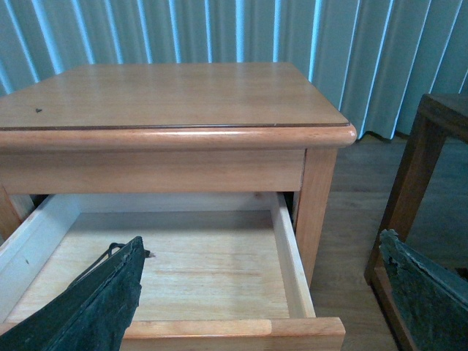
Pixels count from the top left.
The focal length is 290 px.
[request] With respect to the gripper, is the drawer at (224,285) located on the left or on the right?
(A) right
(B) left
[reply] (B) left
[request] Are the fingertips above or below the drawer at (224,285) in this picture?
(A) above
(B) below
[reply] (A) above
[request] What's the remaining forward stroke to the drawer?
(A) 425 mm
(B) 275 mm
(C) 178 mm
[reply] (C) 178 mm
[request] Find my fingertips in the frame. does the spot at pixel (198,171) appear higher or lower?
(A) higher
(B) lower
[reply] (A) higher
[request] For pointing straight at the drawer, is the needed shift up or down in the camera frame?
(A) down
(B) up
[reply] (A) down
